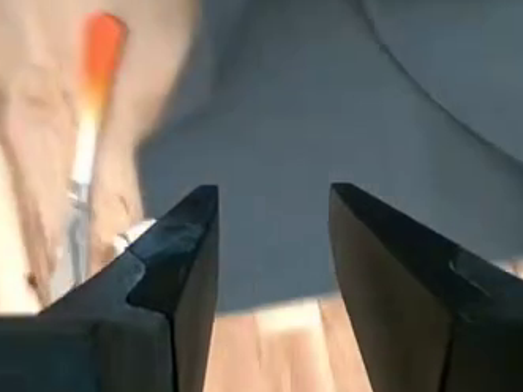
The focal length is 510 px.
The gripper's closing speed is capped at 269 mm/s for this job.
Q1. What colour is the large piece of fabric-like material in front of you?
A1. It is dark grey with a bluish tint.

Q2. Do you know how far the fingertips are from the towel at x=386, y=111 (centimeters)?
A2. 22.1

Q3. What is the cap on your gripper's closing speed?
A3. 269 mm/s

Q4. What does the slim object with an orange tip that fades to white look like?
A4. It looks like a brush or a similar tool with a long handle.

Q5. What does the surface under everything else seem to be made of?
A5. It seems to be made of wood.

